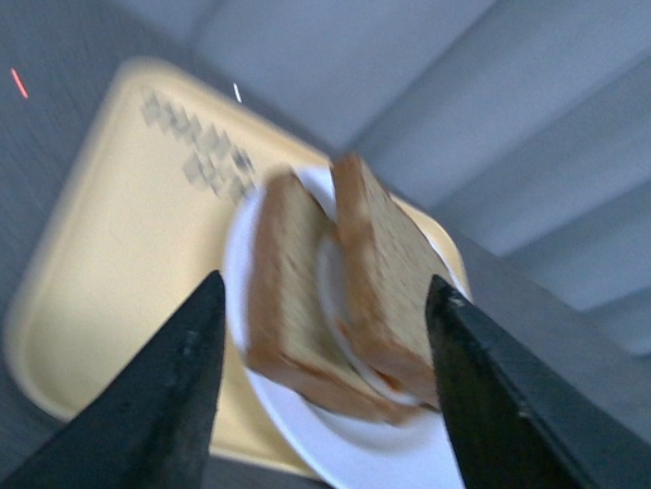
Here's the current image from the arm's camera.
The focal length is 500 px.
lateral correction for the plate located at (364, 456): Right
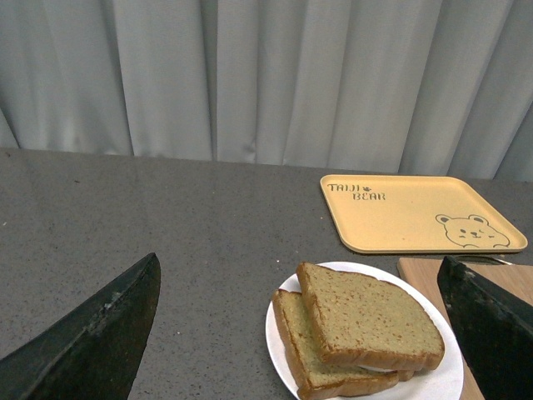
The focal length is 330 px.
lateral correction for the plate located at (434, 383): Right
